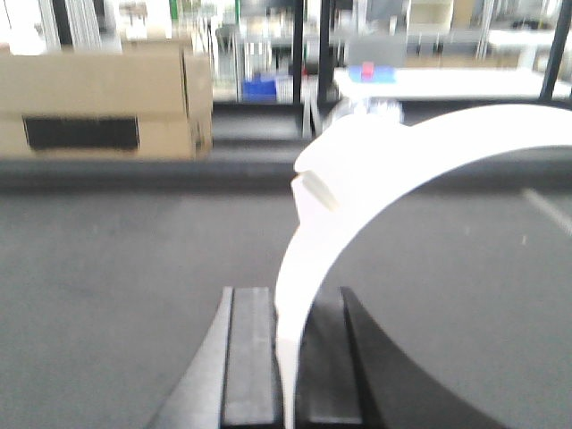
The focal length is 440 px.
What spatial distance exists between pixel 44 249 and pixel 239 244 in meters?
0.342

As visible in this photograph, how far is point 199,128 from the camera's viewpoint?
1.050 m

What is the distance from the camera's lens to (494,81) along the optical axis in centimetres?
221.3

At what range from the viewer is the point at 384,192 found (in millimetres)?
84

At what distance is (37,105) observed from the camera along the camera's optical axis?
3.085 feet

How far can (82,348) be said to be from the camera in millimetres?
570

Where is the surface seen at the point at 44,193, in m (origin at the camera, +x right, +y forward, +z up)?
(-0.534, 0.992, 0.016)

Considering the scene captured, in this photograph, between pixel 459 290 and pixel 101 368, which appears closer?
pixel 101 368

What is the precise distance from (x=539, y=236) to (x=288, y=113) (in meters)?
1.161

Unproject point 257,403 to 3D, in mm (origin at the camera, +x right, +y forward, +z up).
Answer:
(-5, 76, -35)

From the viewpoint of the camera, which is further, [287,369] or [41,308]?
[41,308]

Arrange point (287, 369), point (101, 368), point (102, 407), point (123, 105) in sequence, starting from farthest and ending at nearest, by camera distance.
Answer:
point (123, 105), point (101, 368), point (102, 407), point (287, 369)

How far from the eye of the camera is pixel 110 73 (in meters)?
0.915

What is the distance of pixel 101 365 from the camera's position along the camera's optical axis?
54.4cm

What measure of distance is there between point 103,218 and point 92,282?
220 mm

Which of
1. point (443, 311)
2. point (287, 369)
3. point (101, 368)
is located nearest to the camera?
point (287, 369)

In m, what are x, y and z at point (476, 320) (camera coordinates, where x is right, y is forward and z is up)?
(0.262, 0.609, -0.164)

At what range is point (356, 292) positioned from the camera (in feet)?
2.173

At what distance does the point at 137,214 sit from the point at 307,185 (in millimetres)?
854

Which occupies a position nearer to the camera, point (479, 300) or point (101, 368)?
point (101, 368)

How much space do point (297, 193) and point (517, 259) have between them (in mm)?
746

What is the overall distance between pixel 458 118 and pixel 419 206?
0.853 metres

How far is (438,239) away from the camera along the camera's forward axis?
0.801 metres
